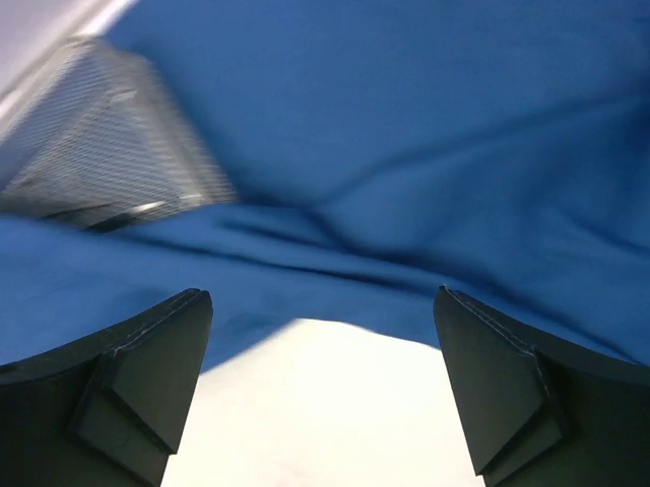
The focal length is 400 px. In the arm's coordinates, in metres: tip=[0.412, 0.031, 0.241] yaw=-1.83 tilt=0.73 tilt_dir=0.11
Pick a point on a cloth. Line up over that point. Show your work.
Cloth: at (413, 146)
Going straight down, the gripper lands at: (396, 216)
Offset right in the image ≈ 0.012 m
Offset up in the image ≈ 0.062 m
Image right, in the arm's axes = (cos(yaw), sin(yaw)) = (cos(-1.83), sin(-1.83)) = (-0.256, -0.967)
Image up, in the arm's axes = (-sin(yaw), cos(yaw)) = (0.967, -0.256)
Move = offset right × image right + offset up × image up = 0.012 × (-0.256, -0.967) + 0.062 × (0.967, -0.256) = (0.057, -0.027) m
Target = tip + move = (0.412, 0.031) + (0.057, -0.027) = (0.469, 0.004) m
Distance to move = √(0.057² + (-0.027)²) = 0.063 m
Lined up already (within 0.02 m)? 0.063 ≥ 0.02, so no
